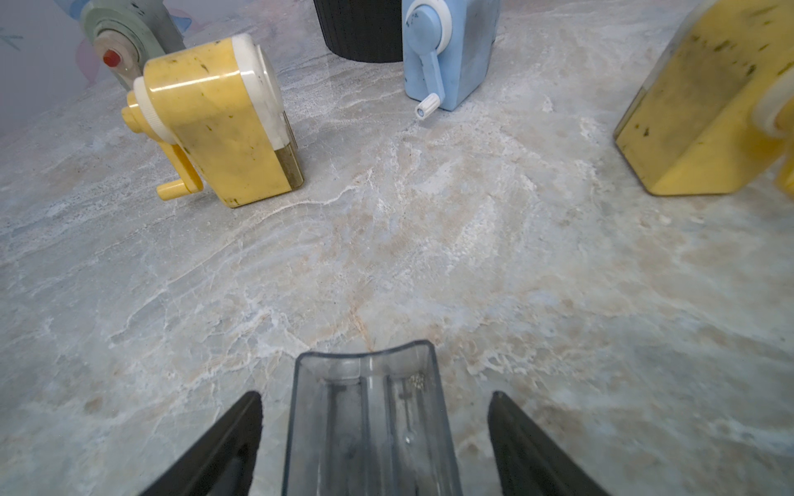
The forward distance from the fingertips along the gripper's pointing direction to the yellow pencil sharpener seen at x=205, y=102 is 4 in.
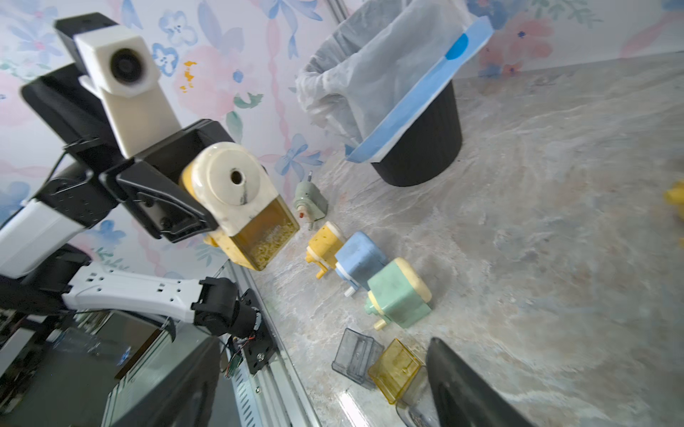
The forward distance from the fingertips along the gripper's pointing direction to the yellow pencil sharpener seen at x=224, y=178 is 3 in.
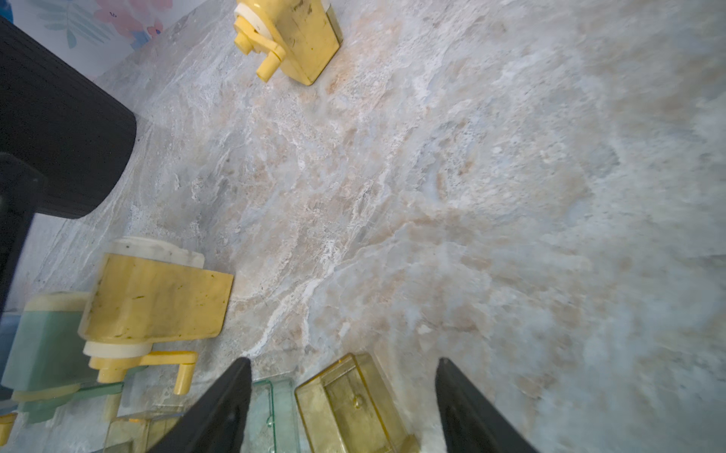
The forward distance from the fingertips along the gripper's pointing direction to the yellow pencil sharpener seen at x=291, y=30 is 8 in.
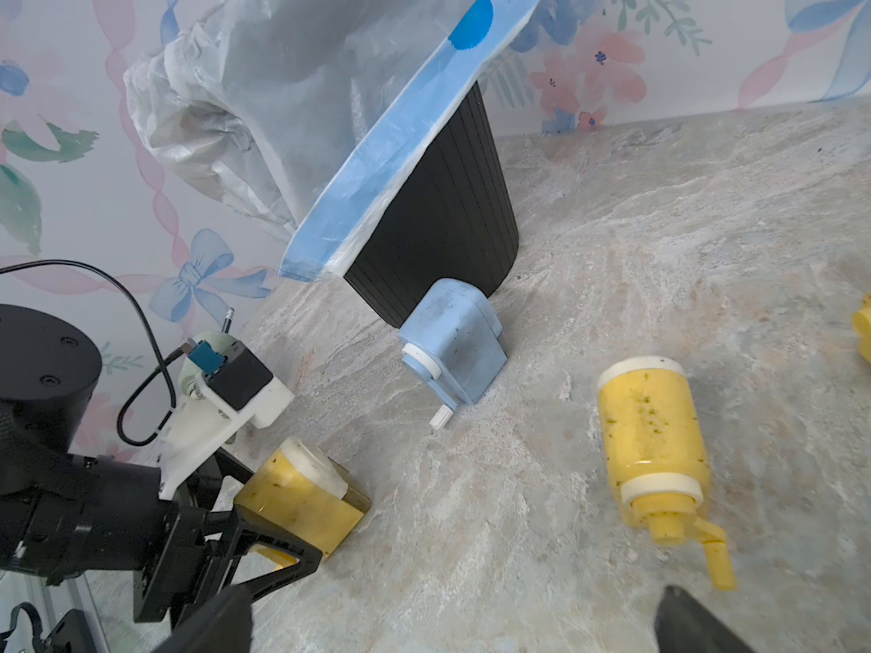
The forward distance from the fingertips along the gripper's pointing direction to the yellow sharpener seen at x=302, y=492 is 7 in.
